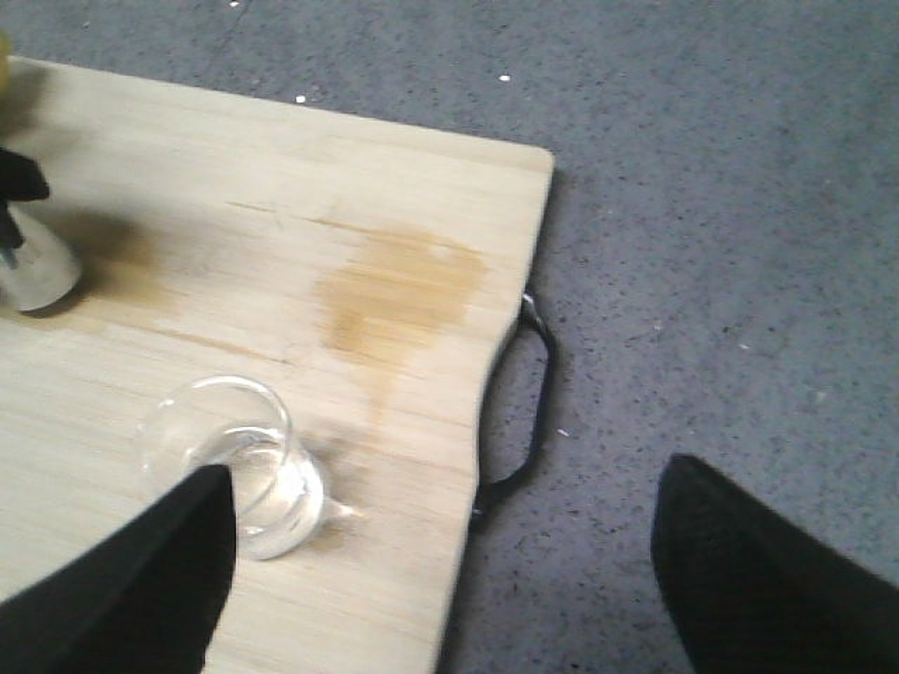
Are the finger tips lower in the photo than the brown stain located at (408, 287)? Yes.
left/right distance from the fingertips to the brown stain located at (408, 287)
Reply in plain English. It's 0.019 metres to the left.
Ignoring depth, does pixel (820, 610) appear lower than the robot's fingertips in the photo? Yes.
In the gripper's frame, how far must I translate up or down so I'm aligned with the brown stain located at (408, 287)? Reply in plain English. Move the gripper 0.024 metres down.
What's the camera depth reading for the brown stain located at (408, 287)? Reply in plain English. Looks like 0.312 metres.
